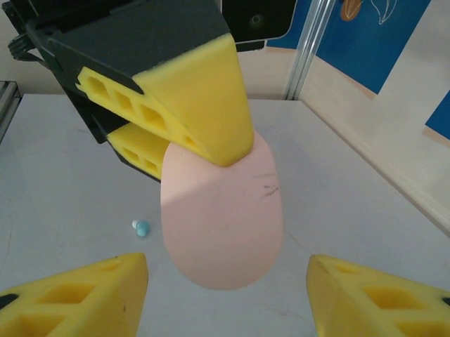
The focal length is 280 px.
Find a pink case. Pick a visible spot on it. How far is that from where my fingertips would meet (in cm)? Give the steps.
Where the fingertips would meet: at (227, 267), depth ≈ 9.4 cm
Pink case: at (221, 224), depth ≈ 8.5 cm
Ahead = object depth - fingertip depth = 8.5 - 9.4 = -0.9 cm
Right of the fingertips ≈ -0.2 cm
Down from the fingertips ≈ -1.7 cm
Distance = sqrt(ahead^2 + right^2 + down^2) = sqrt((-0.9)^2 + (-0.2)^2 + (-1.7)^2) = 1.9 cm
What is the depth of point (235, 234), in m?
0.09
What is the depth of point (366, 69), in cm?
62.0
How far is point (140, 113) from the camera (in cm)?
8.8
